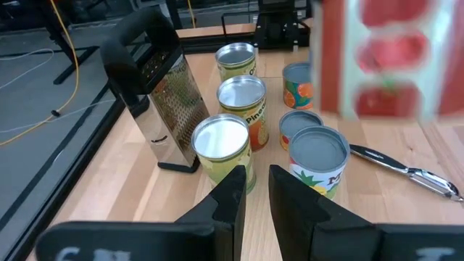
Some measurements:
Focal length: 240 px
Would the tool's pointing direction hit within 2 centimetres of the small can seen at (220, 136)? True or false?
false

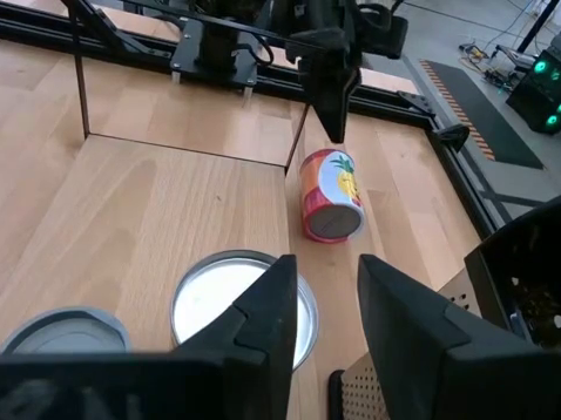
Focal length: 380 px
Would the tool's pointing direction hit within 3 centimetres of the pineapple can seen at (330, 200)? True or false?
false

